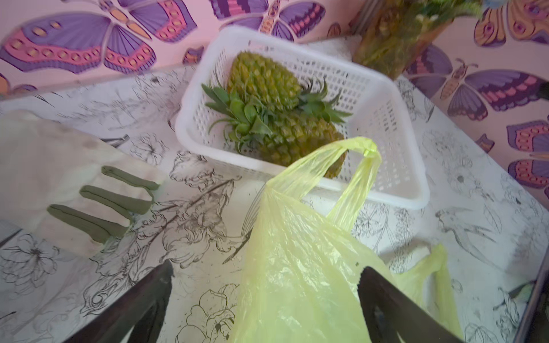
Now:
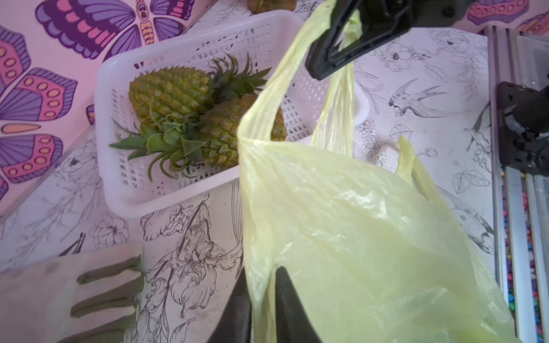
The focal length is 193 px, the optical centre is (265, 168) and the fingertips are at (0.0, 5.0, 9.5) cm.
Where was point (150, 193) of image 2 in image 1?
[202, 141]
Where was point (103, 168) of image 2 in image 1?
[188, 97]
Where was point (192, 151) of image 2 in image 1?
[259, 132]
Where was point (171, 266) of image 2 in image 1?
[177, 212]
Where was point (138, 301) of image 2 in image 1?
[134, 220]
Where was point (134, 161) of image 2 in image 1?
[207, 109]
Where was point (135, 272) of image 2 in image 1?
[148, 195]
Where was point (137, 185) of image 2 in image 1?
[198, 128]
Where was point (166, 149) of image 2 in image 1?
[238, 118]
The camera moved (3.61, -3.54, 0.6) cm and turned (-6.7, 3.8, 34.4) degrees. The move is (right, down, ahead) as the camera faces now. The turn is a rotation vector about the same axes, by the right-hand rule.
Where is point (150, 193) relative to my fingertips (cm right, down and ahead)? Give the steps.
Match in image 1: (202, 141)
Lens distortion: small, but non-square pixels can throw off triangulation
Depth by eye ≈ 27.1 cm
Right of the camera ≈ -16.1 cm
Down from the camera ≈ 3.3 cm
Offset = (right, down, depth) − fingertips = (-16.1, 3.3, 27.1) − (0.0, 5.0, 9.5) = (-16.1, -1.7, 17.6) cm
If I closed now, would that point be between the fingertips? no
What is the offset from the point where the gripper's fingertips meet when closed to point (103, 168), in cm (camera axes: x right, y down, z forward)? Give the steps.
Match in image 1: (188, 97)
Lens distortion: small, but non-square pixels can throw off triangulation
Depth by eye ≈ 22.7 cm
Right of the camera = (x − centre x) × depth / focal length = (103 − 265) × 22.7 / 193 = -19.1 cm
Down from the camera = (y − centre y) × depth / focal length = (168 − 168) × 22.7 / 193 = 0.0 cm
Offset = (right, down, depth) − fingertips = (-19.1, 0.0, 22.7) − (0.0, 5.0, 9.5) = (-19.1, -5.0, 13.2) cm
If I closed now, would that point be between the fingertips? no
